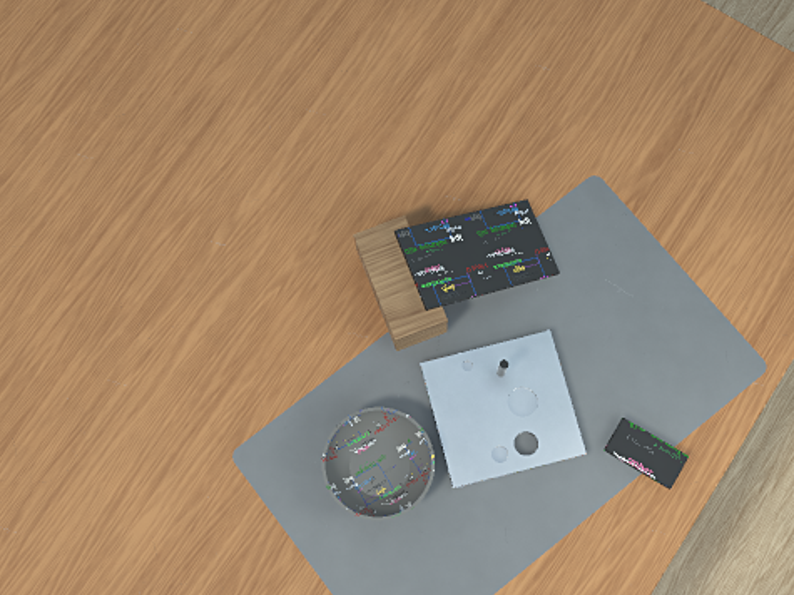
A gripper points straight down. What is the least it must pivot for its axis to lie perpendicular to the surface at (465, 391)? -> 0°.
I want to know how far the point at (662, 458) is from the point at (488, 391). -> 212 millimeters.
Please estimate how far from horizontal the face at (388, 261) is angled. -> 0°.
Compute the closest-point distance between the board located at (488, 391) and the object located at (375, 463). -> 22 millimeters.
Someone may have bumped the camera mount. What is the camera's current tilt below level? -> 75°.
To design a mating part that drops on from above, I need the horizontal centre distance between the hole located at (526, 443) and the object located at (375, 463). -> 171 millimeters.
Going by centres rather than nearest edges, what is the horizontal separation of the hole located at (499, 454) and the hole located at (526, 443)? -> 33 millimeters.
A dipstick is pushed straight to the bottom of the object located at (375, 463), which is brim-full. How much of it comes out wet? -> 35 millimeters.
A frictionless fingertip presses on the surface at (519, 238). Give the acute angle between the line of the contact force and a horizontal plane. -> 68°.
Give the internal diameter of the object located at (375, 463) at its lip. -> 120 millimeters.
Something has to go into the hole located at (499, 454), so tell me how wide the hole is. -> 20 millimeters.
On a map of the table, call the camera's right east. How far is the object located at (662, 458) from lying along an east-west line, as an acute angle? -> 32°.
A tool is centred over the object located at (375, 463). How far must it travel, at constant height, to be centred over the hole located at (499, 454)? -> 139 millimeters.
